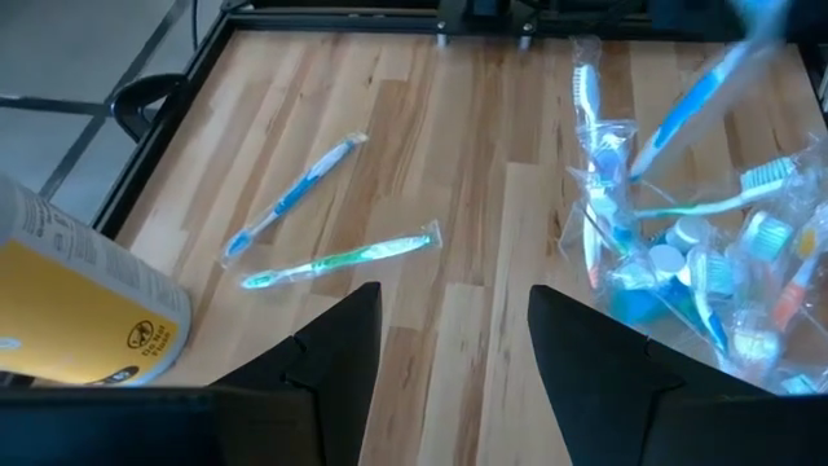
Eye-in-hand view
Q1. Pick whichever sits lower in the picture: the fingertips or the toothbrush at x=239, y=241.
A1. the fingertips

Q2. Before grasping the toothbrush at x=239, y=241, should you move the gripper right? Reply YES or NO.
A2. NO

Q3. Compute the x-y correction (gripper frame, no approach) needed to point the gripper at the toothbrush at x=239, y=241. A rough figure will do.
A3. left by 8 inches, down by 4 inches

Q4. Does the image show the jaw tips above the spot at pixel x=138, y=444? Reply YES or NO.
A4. YES

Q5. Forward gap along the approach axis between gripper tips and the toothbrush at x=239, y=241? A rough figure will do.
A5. 12 inches

